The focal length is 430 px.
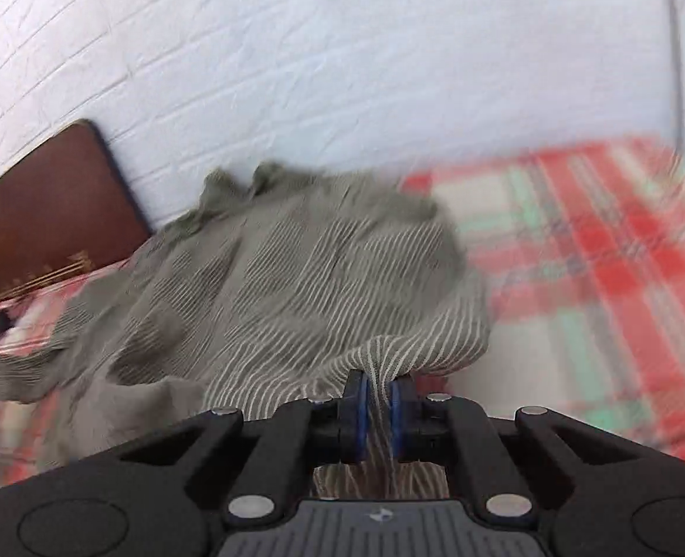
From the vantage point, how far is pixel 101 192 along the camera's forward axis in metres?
0.572

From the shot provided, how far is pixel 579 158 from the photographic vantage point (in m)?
0.400

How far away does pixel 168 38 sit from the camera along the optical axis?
0.434 metres

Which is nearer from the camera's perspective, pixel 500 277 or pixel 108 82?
pixel 500 277

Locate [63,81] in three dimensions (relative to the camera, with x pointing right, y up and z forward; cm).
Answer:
(-40.4, 27.7, 48.3)

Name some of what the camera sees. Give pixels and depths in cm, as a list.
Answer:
- white brick-pattern wall (311, 40): 43.1 cm
- blanket (634, 275): 26.4 cm

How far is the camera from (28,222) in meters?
0.650

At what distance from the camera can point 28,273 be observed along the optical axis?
0.739 metres

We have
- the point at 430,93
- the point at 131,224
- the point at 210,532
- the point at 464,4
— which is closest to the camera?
the point at 210,532

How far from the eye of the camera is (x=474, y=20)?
38.8 cm

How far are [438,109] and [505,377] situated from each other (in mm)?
327

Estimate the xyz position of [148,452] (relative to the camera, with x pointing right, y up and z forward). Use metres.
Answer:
(-0.038, -0.033, 0.073)

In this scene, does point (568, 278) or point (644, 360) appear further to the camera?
point (568, 278)

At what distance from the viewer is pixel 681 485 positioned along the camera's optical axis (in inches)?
1.93

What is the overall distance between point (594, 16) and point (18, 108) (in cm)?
81.6

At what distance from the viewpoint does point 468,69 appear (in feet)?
1.388

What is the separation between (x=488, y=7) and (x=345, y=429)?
0.451 metres

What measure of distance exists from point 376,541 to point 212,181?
1.774 feet
